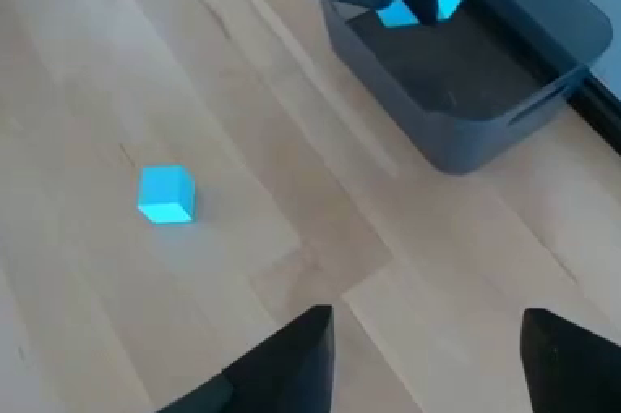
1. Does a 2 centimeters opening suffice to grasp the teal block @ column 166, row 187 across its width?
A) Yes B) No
B
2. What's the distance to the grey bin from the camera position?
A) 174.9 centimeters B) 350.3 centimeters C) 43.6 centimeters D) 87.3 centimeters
C
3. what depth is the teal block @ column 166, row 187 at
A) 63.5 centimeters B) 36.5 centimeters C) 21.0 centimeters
B
